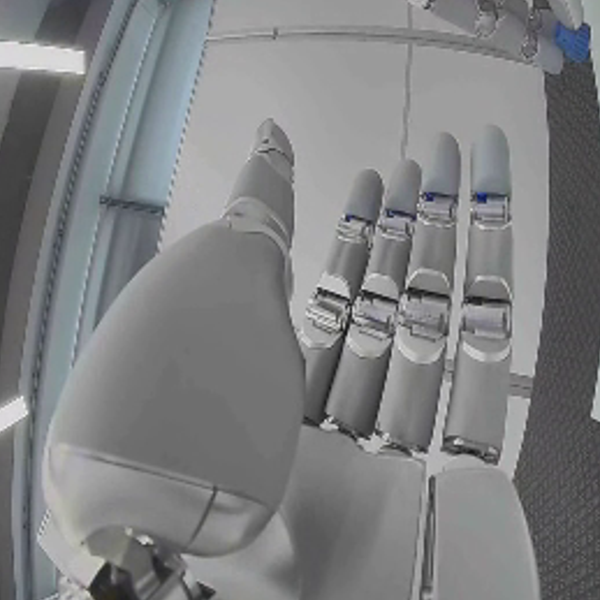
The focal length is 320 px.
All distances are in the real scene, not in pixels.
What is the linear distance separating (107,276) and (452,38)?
6.535 ft

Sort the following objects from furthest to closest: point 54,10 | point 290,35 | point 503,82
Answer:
point 54,10 → point 290,35 → point 503,82

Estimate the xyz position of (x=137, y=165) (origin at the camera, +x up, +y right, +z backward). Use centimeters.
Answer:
(61.5, -94.4, -159.1)

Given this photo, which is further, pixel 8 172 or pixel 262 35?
pixel 8 172

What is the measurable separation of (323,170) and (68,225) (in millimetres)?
1475

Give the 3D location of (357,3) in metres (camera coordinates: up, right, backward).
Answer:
(0.788, 0.221, -0.857)

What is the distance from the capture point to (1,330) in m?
1.375

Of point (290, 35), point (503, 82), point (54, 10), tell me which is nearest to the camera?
point (503, 82)

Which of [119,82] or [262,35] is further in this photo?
[119,82]

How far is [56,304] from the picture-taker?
1.484m

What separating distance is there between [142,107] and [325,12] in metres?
1.271

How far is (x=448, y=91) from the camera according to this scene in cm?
79.4

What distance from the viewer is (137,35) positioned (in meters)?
1.440

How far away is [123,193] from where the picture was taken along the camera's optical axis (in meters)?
1.627

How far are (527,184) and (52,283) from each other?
85.83 inches

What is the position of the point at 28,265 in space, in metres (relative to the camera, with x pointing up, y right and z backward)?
(0.104, -1.497, -1.326)

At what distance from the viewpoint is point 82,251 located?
158.7cm

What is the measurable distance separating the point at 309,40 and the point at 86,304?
176.7cm

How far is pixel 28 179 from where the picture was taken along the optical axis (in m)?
1.353

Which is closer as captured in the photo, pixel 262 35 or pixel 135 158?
pixel 262 35

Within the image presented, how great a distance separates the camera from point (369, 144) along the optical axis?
864 millimetres

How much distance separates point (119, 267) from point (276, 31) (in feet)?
4.504

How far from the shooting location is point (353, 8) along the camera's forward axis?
86.1 cm
